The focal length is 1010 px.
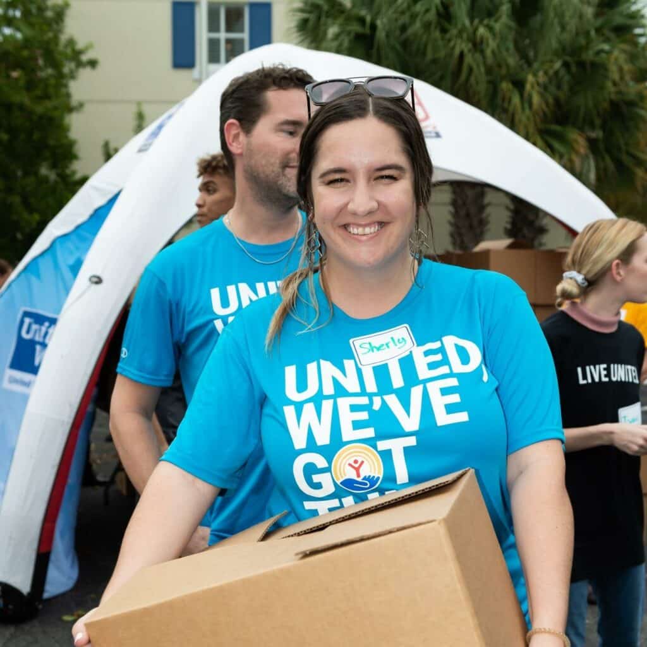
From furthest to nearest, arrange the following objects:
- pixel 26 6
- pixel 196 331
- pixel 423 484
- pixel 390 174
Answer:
1. pixel 26 6
2. pixel 196 331
3. pixel 390 174
4. pixel 423 484

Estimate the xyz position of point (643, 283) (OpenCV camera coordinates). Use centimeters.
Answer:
(107, -13, 337)

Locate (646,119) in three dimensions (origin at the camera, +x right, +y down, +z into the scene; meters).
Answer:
(4.59, -2.91, 14.31)

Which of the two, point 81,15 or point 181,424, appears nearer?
point 181,424

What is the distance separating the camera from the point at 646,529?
5.32m

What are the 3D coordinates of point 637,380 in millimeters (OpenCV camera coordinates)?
(1043, 188, 3346)

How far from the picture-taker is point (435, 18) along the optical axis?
1402 cm

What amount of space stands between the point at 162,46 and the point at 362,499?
20526mm

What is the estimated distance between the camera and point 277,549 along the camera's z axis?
137 centimetres

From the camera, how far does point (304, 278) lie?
72.7 inches

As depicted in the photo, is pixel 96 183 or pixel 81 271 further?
pixel 96 183

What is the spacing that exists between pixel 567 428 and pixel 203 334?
1.21 meters

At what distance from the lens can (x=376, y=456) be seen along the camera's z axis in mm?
1620

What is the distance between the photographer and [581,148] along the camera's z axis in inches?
536

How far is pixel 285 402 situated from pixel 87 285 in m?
2.94

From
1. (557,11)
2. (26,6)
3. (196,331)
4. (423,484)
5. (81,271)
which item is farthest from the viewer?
(26,6)

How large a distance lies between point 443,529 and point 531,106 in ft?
44.3

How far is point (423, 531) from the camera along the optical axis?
1225mm

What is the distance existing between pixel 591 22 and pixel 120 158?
1052 cm

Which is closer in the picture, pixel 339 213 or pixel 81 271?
pixel 339 213

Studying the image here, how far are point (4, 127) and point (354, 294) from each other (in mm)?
17662

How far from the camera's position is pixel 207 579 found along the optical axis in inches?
51.5

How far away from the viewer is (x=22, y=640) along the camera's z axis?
183 inches
